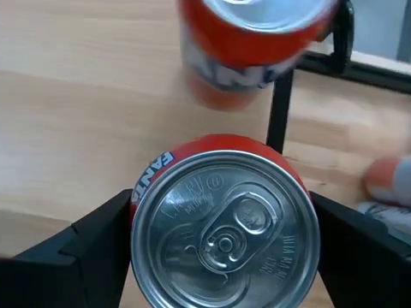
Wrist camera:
What is the true 3D distance from the orange can at (225, 224) to the spot at (377, 278), in cm? The Euclidean distance from the orange can at (225, 224) to the spot at (377, 278) measures 3.8 centimeters.
I'm wondering how far the spot at (181, 95) is from the spot at (209, 236). (in cm) The spot at (181, 95) lies at a distance from the spot at (209, 236) of about 16.2 centimeters.
Next, the distance between the spot at (401, 51) and the spot at (166, 263). (in cm) The distance of the spot at (401, 51) from the spot at (166, 263) is about 44.3 centimeters.
distance camera the spot at (377, 278)
(in cm) From the lens, the spot at (377, 278) is about 6.7 centimeters away.
Could you estimate how far the orange can at (225, 224) is from the camera, in cm? The estimated depth of the orange can at (225, 224) from the camera is 7.5 centimeters.
how far is it the spot at (321, 258) to the spot at (124, 114)
(in cm) The spot at (124, 114) lies at a distance from the spot at (321, 258) of about 17.6 centimeters.
Which one is closer up, the spot at (166, 263) or the spot at (401, 51)? Looking at the spot at (166, 263) and the spot at (401, 51), the camera sits closer to the spot at (166, 263).
Of the spot at (181, 95) and the spot at (209, 236), which is a longer way from the camera? Between the spot at (181, 95) and the spot at (209, 236), the object deeper in the scene is the spot at (181, 95).
